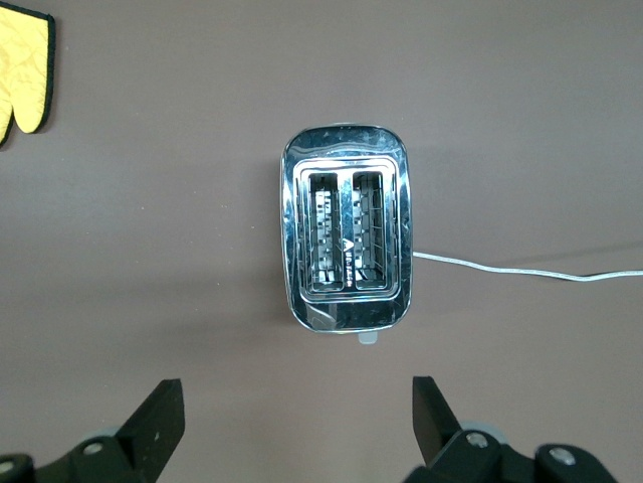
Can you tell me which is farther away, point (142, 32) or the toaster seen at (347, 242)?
The farther one is point (142, 32).
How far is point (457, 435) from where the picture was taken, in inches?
The camera is 4.4 in from point (457, 435).
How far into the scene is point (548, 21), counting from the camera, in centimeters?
I'd say 62.0 cm.
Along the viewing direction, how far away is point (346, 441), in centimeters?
Roughly 67.0 cm.
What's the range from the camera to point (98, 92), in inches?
Somewhere near 24.3 in.
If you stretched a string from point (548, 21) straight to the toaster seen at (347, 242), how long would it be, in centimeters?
approx 51.3 cm
